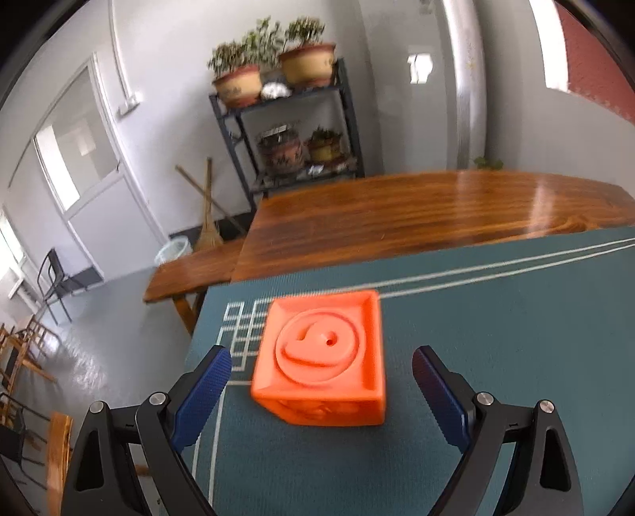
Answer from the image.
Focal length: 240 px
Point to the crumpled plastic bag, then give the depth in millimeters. There isn't a crumpled plastic bag in this view.
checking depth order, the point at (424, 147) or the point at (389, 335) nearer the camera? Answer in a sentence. The point at (389, 335) is closer to the camera.
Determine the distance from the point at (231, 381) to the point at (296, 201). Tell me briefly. roughly 236 mm
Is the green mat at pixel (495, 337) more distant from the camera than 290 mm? no
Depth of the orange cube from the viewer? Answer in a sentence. It's about 86 mm away.
